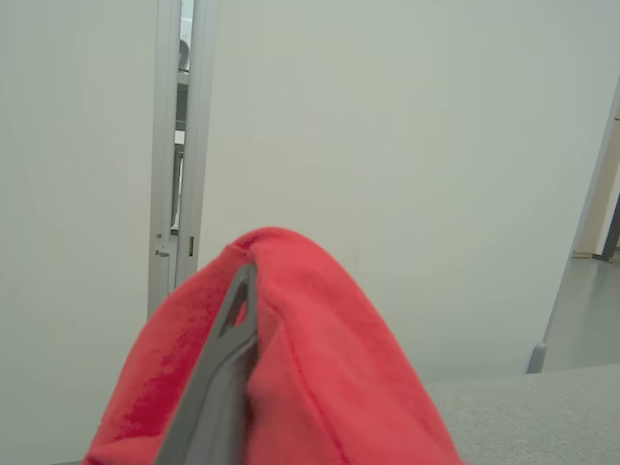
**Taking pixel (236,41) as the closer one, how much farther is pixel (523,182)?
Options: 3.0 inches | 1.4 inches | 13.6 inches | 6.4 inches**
13.6 inches

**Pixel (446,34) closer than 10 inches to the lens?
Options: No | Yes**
No

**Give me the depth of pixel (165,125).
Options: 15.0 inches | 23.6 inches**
23.6 inches

